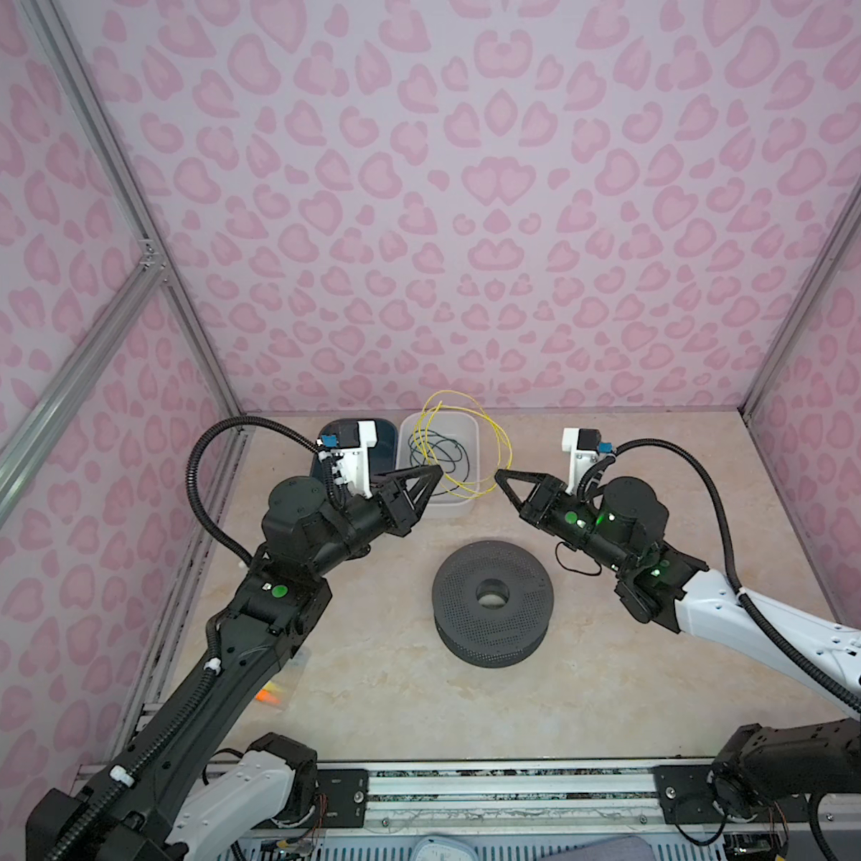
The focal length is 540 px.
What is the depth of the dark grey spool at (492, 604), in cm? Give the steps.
True size ~ 20.1 cm
Edges: (430, 604), (554, 604)
Size in the image = 554 - 430 = 124 px
Distance from the camera = focal length * true size / size in the image = 540 * 20.1 / 124 = 87.5 cm
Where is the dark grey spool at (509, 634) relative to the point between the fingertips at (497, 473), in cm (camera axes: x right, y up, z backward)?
2.5, -25.3, -9.4
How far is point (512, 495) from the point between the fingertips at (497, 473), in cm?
4.4
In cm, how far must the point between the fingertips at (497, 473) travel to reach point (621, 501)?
20.2
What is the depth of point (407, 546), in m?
1.020
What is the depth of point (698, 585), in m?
0.573
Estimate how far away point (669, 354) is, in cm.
116.0
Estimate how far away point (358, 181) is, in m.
0.885
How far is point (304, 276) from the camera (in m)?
1.006
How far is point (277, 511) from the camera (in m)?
0.530
